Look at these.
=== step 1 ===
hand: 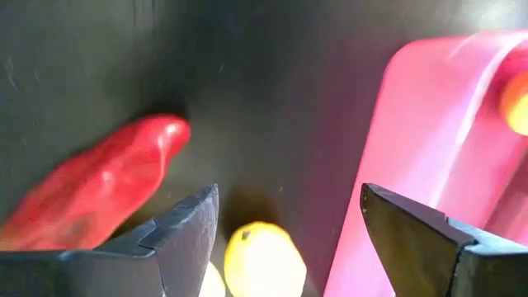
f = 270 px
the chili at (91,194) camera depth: 0.12 metres.
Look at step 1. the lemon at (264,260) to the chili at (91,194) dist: 0.10 metres.
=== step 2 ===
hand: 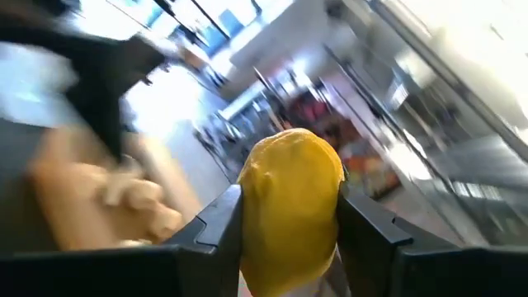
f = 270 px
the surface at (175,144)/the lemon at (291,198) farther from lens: The surface at (175,144).
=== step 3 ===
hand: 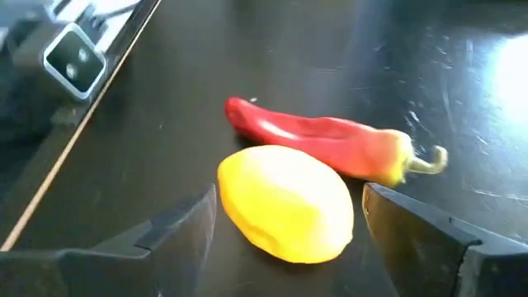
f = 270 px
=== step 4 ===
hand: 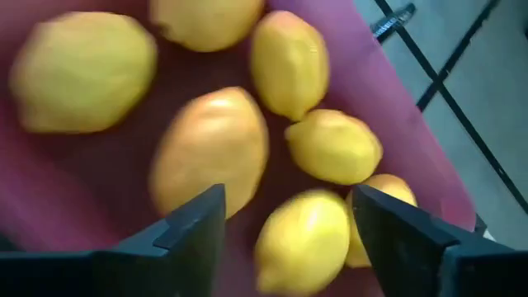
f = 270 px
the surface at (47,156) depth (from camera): 0.15 metres.
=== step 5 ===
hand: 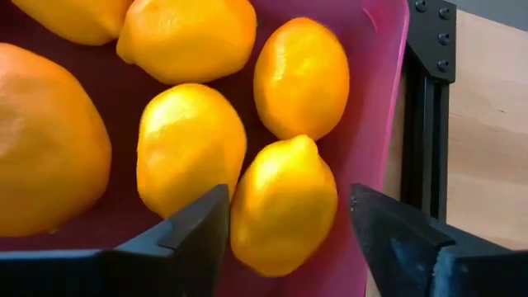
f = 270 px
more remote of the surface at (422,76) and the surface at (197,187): The surface at (422,76).
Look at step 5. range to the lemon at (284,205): 0.11 metres.
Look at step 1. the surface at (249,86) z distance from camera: 0.15 metres.
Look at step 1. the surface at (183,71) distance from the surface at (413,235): 0.12 metres.
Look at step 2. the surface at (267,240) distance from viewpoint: 0.09 metres.
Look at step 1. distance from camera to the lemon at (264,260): 0.16 metres.
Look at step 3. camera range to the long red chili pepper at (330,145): 0.16 metres.
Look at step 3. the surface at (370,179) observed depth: 0.16 metres.
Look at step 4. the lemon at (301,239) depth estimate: 0.15 metres.
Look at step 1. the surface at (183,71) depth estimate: 0.14 metres.
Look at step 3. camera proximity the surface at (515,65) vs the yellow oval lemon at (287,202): The yellow oval lemon at (287,202).
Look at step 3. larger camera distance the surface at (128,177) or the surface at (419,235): The surface at (128,177).
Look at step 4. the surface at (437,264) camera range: 0.06 metres.
